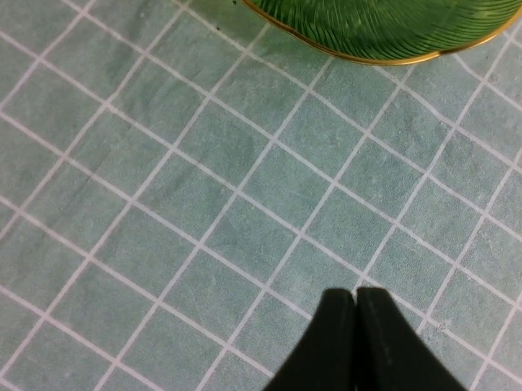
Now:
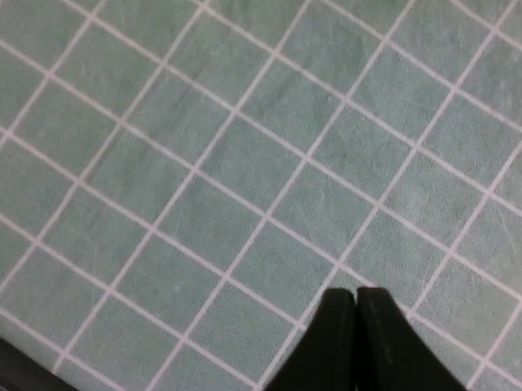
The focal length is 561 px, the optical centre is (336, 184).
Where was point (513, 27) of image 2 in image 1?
[382, 131]
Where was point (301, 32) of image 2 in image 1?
[197, 131]
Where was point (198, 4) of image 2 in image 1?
[101, 102]
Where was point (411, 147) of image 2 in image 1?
[296, 234]
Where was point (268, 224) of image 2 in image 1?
[159, 308]
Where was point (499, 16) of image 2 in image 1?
[370, 122]
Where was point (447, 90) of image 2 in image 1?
[328, 184]
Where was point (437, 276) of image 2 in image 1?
hidden
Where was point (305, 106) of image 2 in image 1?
[199, 197]
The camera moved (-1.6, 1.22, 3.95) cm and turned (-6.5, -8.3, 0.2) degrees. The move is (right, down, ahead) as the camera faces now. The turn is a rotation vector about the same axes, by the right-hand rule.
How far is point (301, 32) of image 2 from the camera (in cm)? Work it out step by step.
Same point in image 1: (197, 131)
Lens distortion: small
Without the rotation = (197, 131) rotated by (6.5, 8.3, -0.2) degrees = (279, 68)
Disparity in y = 68 - 32 = 36 px
Pixels from centre = 68 - 184 = -116 px
Depth = (focal length * move down - pixels from centre * move ahead) / disparity = (561 * 1.22 - (-116) * 3.95) / 36 = (684.42 - (-458.2)) / 36 = 1142.62 / 36 = 31.7 cm
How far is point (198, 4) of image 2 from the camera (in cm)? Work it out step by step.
Same point in image 1: (101, 102)
Lens distortion: small
Without the rotation = (101, 102) rotated by (6.5, 8.3, -0.2) degrees = (187, 42)
Disparity in y = 42 - 4 = 38 px
Pixels from centre = 42 - 184 = -142 px
Depth = (focal length * move down - pixels from centre * move ahead) / disparity = (561 * 1.22 - (-142) * 3.95) / 38 = (684.42 - (-560.9)) / 38 = 1245.32 / 38 = 32.8 cm
